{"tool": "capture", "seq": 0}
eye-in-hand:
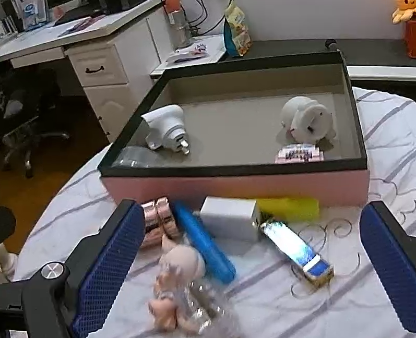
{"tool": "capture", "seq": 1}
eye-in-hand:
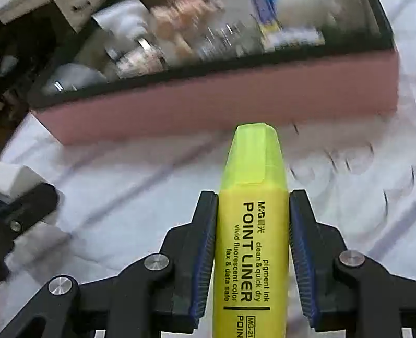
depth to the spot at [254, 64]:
0.161 m.
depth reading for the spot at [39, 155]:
0.287 m.
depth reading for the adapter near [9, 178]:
0.167 m.
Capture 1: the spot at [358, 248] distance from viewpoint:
0.139 m.
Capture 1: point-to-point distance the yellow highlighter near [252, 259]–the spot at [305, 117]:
0.118 m.
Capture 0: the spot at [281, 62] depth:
0.442 m.
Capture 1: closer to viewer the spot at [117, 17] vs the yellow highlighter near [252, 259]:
The yellow highlighter near [252, 259].
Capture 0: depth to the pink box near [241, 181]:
0.296 m.
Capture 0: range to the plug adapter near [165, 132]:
0.400 m.
